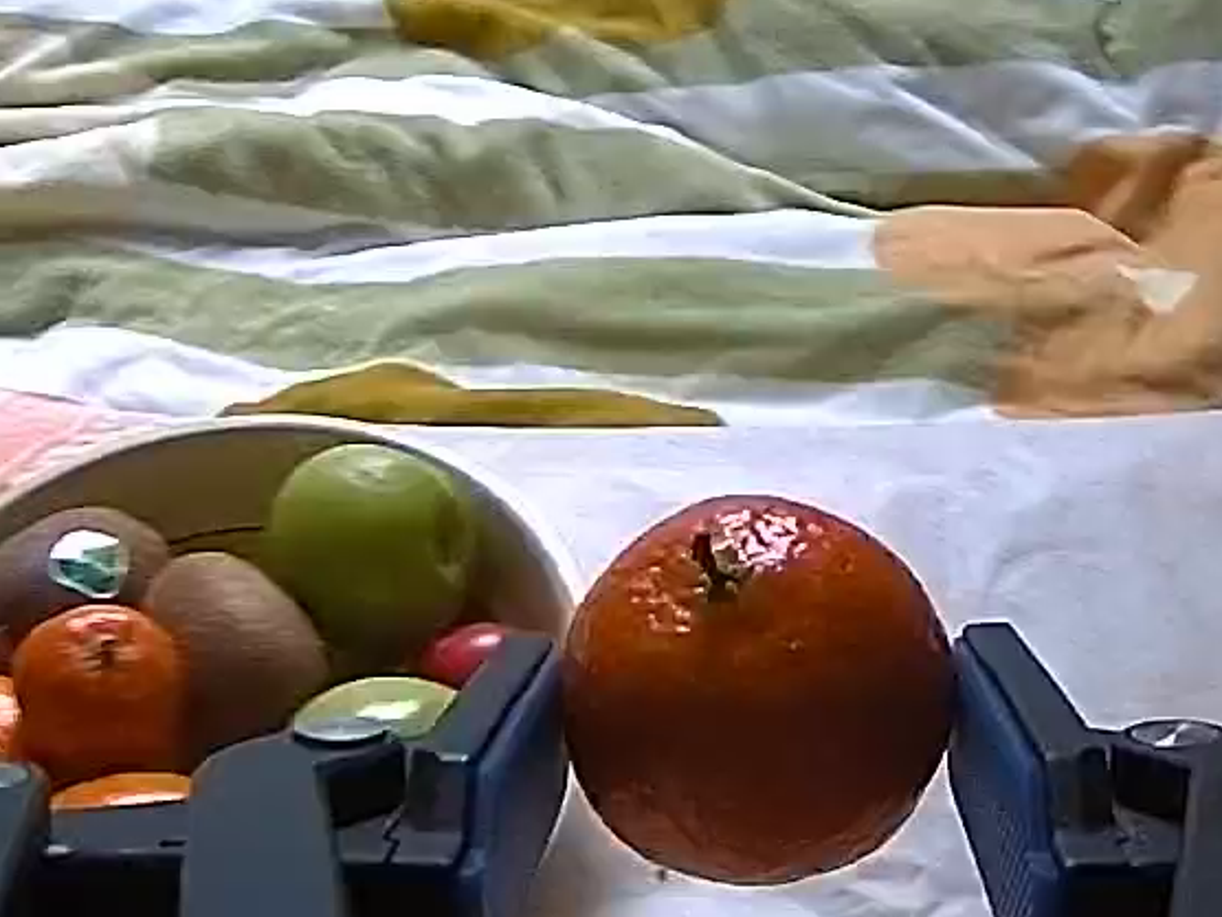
Along the horizontal axis of the image, is the cream bowl @ x=526, y=561 left or right of the orange mandarin @ x=757, y=682? Left
The orange mandarin @ x=757, y=682 stays put; to reach it, must the cream bowl @ x=526, y=561 move farther from the camera or closer to it? Closer
Would the orange mandarin @ x=757, y=682 turn out narrow enough for fingers spreading to 20 millimetres? (Y/N) N
